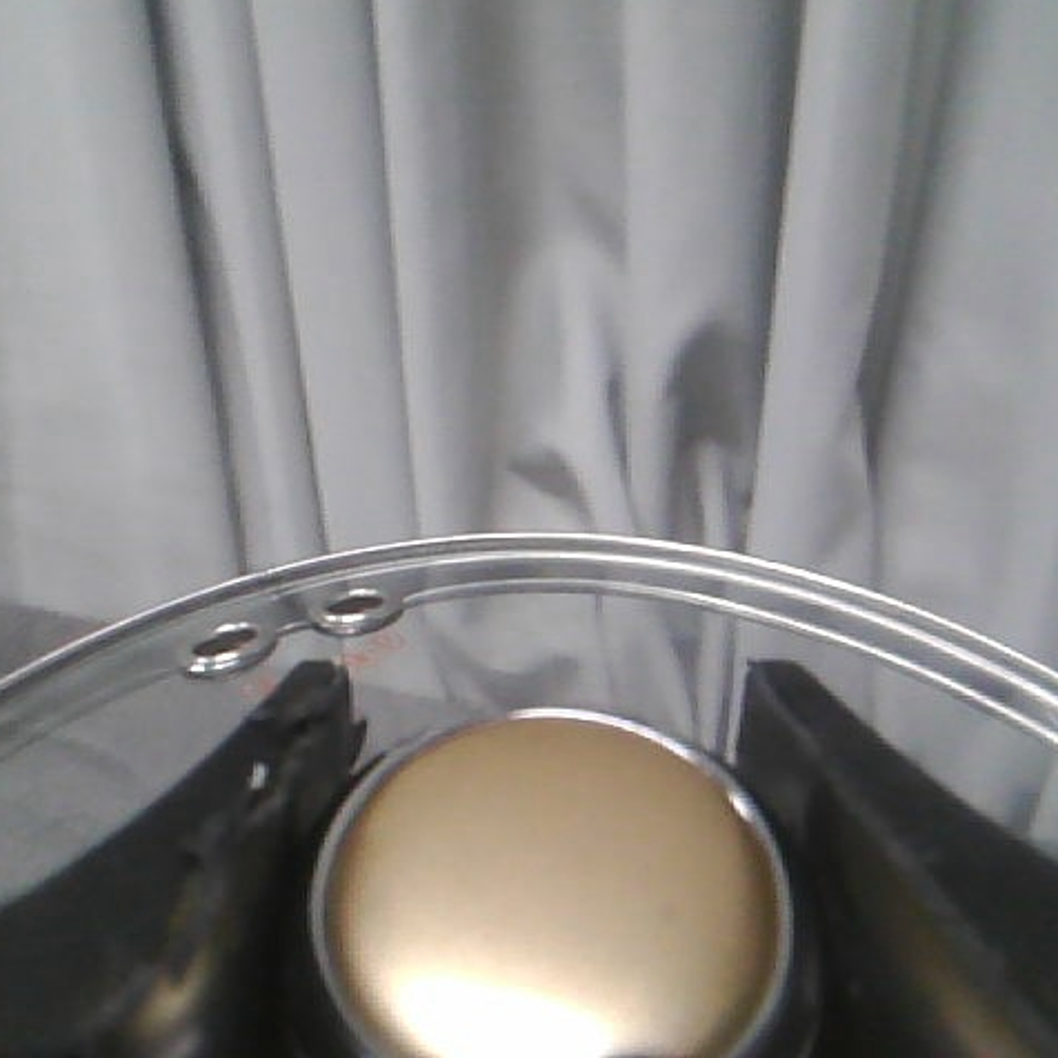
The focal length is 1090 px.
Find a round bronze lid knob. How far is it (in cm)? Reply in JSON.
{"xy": [550, 881], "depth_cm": 8.5}
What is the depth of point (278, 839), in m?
0.085
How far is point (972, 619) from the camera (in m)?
0.548
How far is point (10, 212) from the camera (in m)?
0.642
